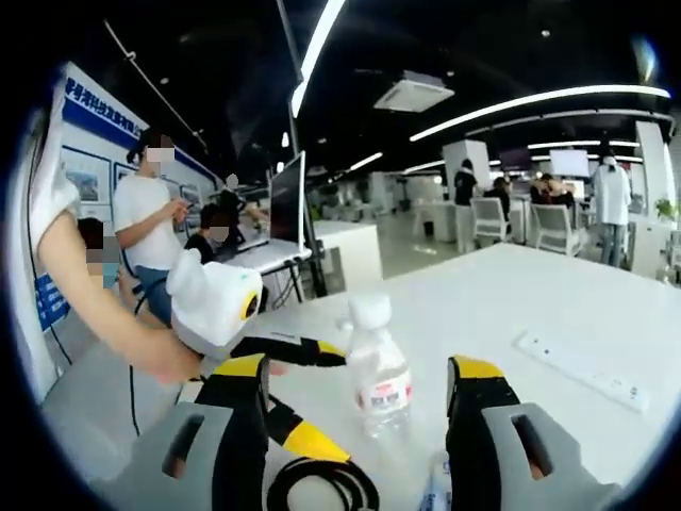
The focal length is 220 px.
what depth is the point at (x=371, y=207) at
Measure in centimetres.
roughly 507.5 centimetres
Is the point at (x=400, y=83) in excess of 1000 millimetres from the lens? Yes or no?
yes
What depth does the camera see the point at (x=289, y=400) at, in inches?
roughly 10.8 inches
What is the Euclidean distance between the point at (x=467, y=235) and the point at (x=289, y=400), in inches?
roughly 140.3 inches
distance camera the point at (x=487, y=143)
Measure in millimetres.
roughly 4228 millimetres
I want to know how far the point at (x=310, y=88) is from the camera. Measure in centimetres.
roughly 256.5 centimetres
